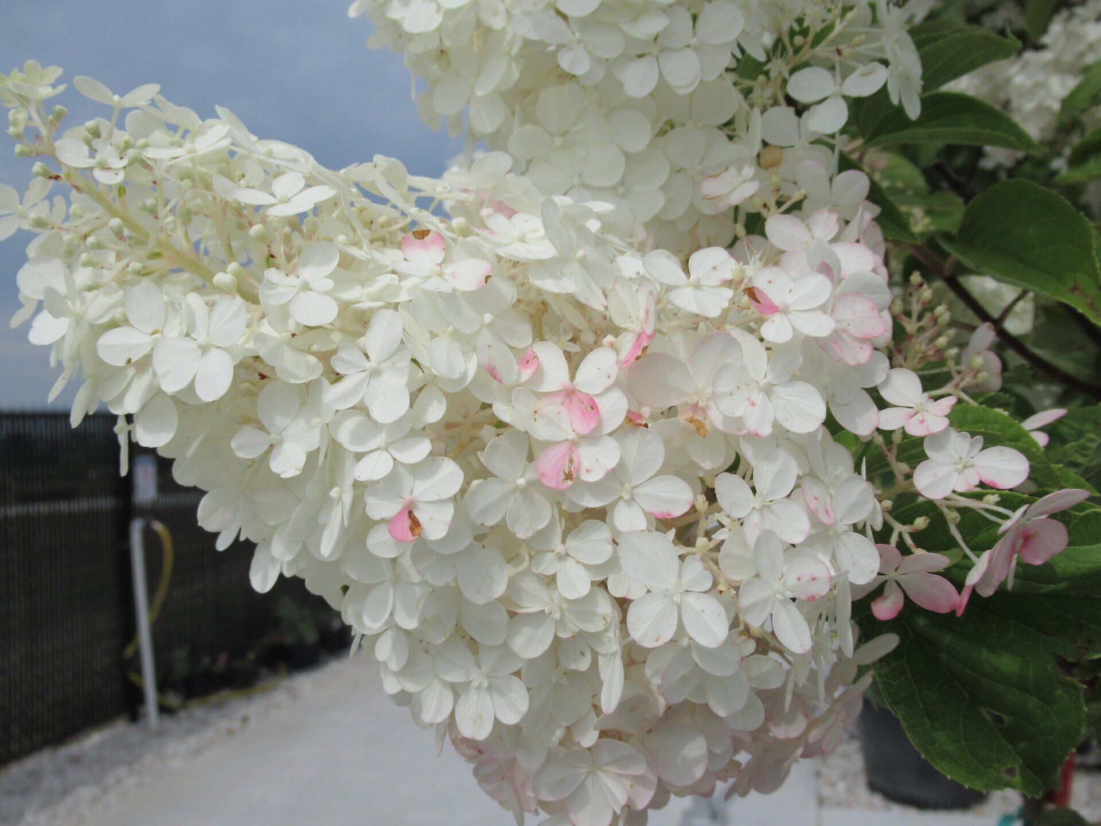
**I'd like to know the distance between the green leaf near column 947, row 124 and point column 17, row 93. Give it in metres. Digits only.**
0.373

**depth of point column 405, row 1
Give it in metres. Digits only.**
0.495

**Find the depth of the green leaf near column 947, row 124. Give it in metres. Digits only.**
0.531

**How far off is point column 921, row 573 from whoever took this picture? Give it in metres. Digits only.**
0.454

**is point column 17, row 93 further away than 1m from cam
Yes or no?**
no

